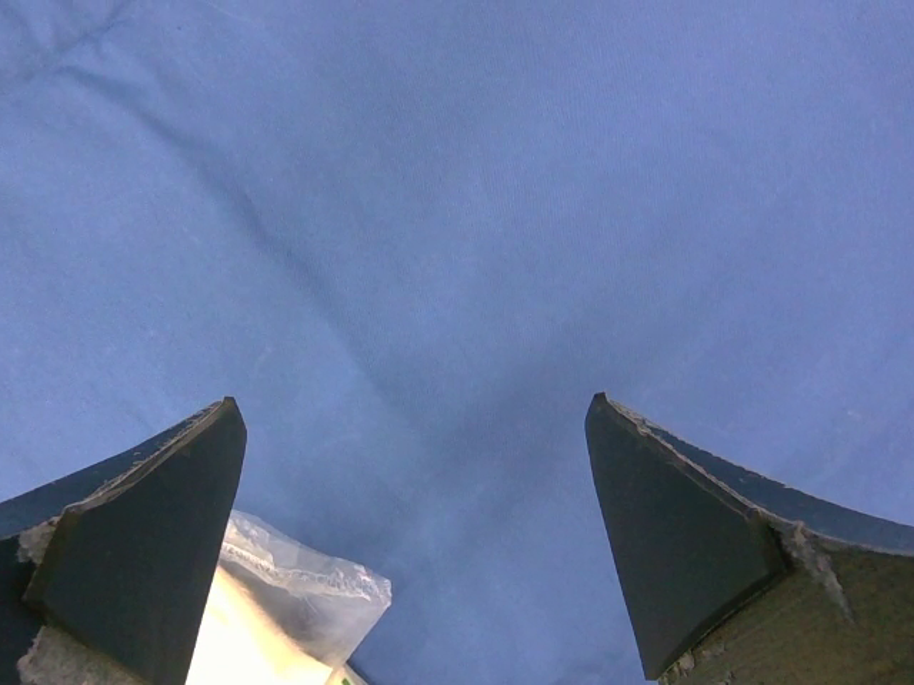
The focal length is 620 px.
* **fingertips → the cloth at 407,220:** 0.101 metres
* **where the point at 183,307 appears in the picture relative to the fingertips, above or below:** above
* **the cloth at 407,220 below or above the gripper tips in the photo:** above
